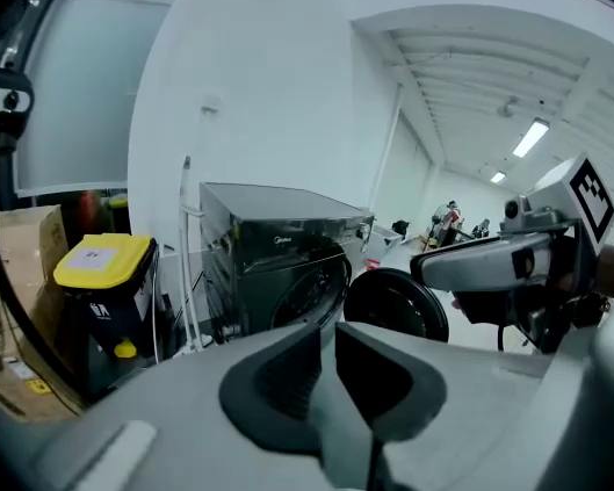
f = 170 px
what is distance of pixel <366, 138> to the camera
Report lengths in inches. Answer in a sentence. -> Pixel <366, 138> appears at a camera distance of 62.5 in.
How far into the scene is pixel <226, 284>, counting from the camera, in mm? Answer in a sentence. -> The distance between the lens and pixel <226, 284> is 475 mm.
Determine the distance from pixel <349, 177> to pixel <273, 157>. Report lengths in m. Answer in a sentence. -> The 3D distance between pixel <349, 177> and pixel <273, 157> comes to 0.918 m.
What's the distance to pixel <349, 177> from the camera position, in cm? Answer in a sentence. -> From where the picture was taken, pixel <349, 177> is about 169.2 cm away.
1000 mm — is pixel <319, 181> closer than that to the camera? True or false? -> False
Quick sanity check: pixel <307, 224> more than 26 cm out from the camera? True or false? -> True
